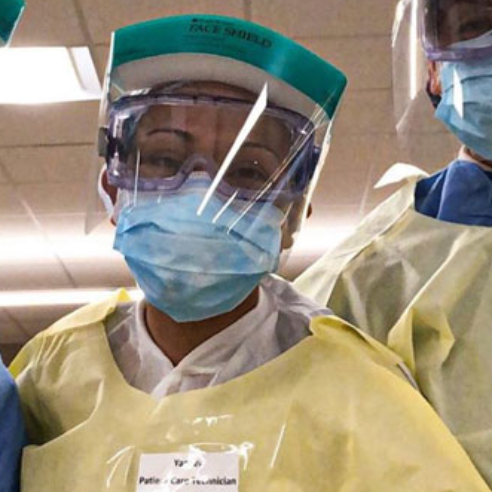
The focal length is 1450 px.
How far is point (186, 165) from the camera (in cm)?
113.2
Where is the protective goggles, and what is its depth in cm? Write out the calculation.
Position in the image: (210, 146)
Endpoints: (103, 136), (320, 155)
Size in pixels = √((320 − 103)² + (155 − 136)²) = 218 px
Real size ≈ 17.2 cm
Depth = focal length × real size / size in pixels = 1450 × 17.2 / 218 = 114.4 cm
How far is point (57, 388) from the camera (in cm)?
116.7
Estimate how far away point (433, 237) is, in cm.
120.3
